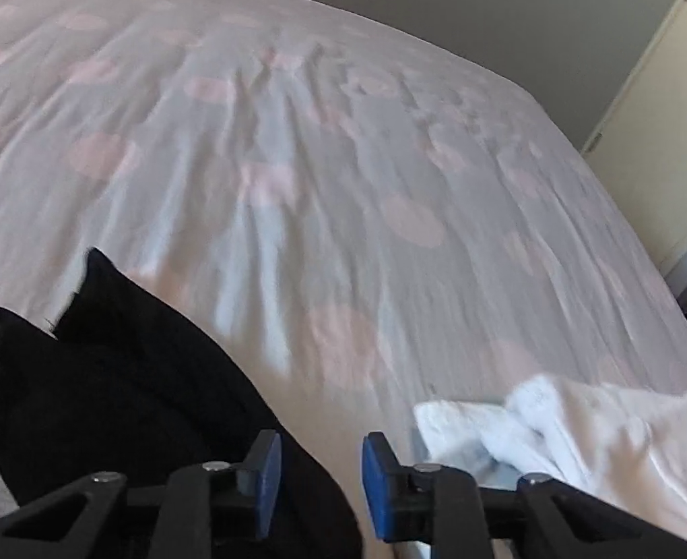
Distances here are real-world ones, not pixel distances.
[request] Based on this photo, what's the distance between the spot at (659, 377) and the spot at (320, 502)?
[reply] 47.0 cm.
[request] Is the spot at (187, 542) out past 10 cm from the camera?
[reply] No.
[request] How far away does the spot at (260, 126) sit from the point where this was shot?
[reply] 53.5 cm.
